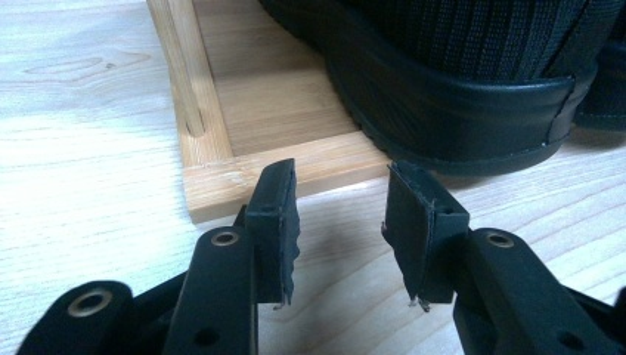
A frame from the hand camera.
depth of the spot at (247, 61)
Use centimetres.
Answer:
17.8 cm
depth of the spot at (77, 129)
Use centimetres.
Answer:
14.5 cm
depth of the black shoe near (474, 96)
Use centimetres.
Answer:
9.9 cm
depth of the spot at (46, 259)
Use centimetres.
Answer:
11.0 cm
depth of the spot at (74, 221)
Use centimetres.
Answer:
11.9 cm
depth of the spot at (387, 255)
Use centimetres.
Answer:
12.0 cm
